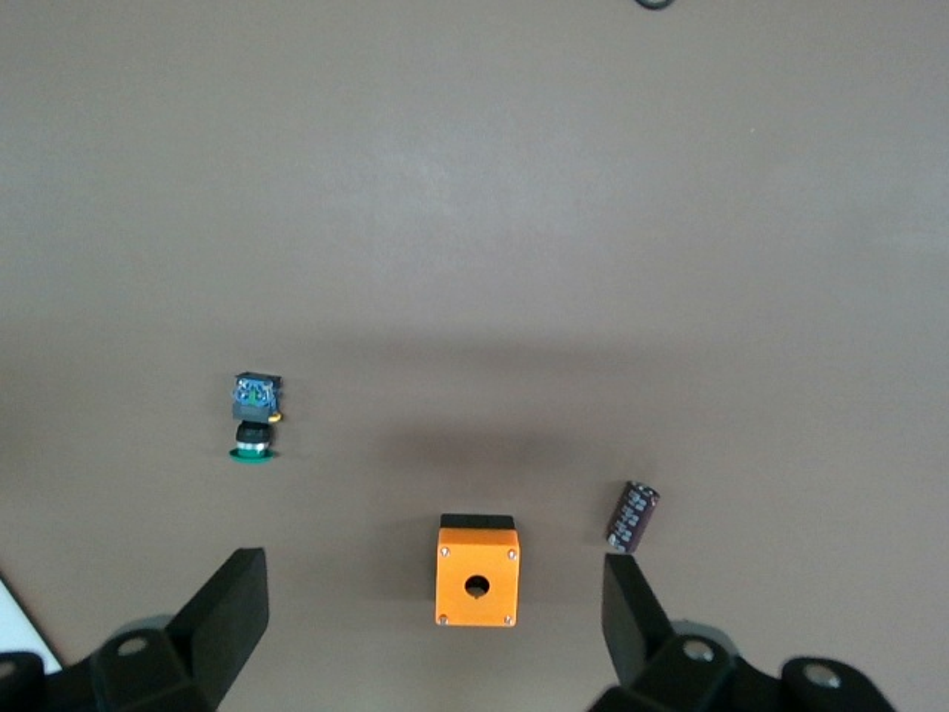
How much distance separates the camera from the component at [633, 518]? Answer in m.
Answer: Close to 0.535 m.
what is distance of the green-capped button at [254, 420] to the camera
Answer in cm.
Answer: Approximately 50.9 cm.
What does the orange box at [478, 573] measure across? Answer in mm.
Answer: Roughly 73 mm.
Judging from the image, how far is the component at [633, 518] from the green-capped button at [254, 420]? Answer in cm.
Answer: I get 35.8 cm.
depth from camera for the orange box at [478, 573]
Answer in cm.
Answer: About 50.0 cm.
